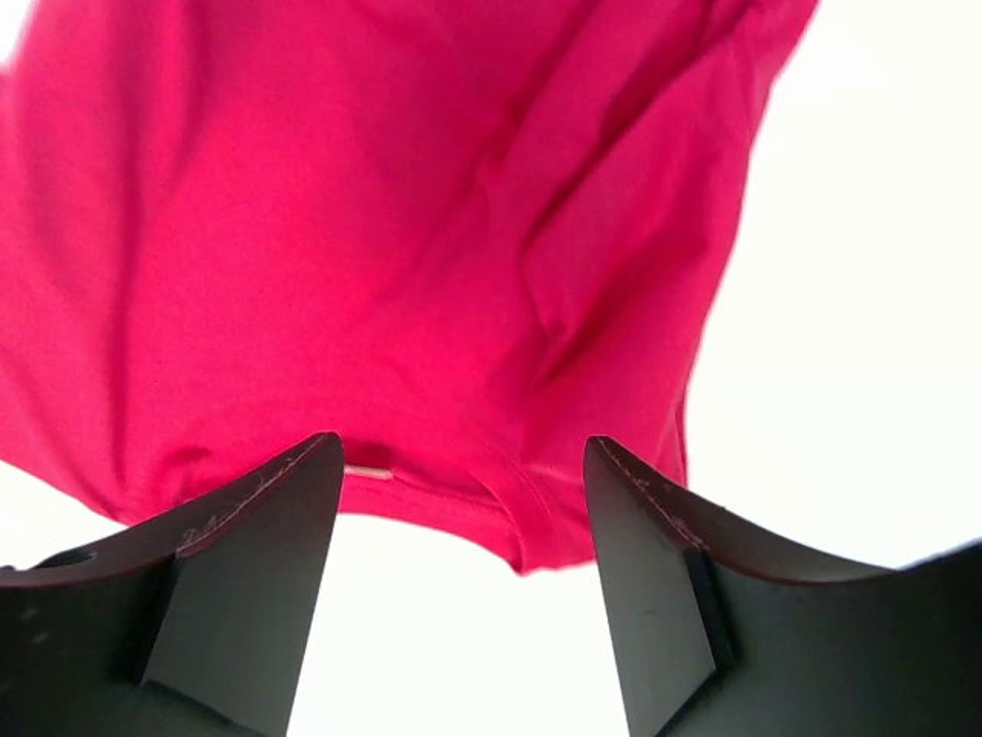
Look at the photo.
Could you tell me how far to the left or right the magenta cloth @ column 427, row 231 is from the fingers? Tell me briefly.
=> 18 millimetres to the left or so.
What distance along the pointing axis separates the jaws from the magenta cloth? Tell me briefly.
=> Approximately 116 millimetres.
